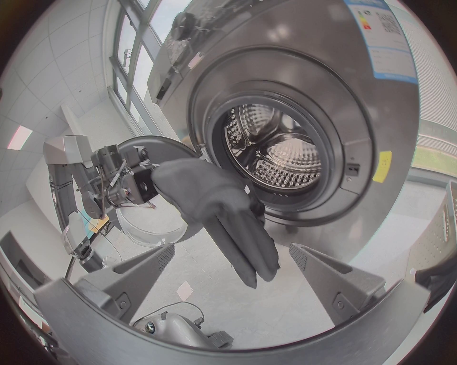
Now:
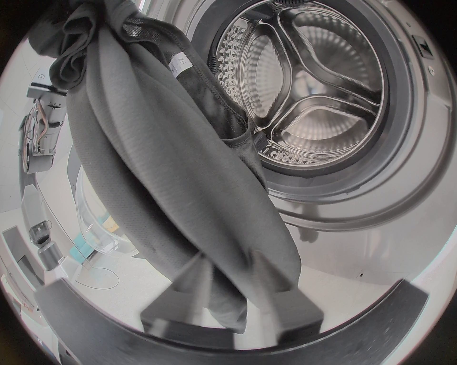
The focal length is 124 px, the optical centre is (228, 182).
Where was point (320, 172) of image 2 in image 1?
[284, 194]
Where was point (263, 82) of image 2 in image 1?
[258, 111]
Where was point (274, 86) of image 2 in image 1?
[266, 117]
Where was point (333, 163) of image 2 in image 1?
[292, 190]
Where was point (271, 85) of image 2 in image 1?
[264, 115]
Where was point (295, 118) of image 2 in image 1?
[279, 142]
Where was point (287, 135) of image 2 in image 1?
[271, 150]
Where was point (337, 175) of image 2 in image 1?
[290, 201]
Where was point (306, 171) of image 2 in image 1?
[277, 191]
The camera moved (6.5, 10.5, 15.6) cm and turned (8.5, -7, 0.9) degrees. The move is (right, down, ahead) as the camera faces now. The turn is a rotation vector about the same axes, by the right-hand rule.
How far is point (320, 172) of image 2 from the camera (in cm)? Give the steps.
Match in image 1: (284, 194)
Lens distortion: too large to triangulate
Depth ~ 18.2 cm
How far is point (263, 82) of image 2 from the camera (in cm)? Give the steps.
Match in image 1: (258, 111)
Lens distortion: too large to triangulate
Depth ~ 33.8 cm
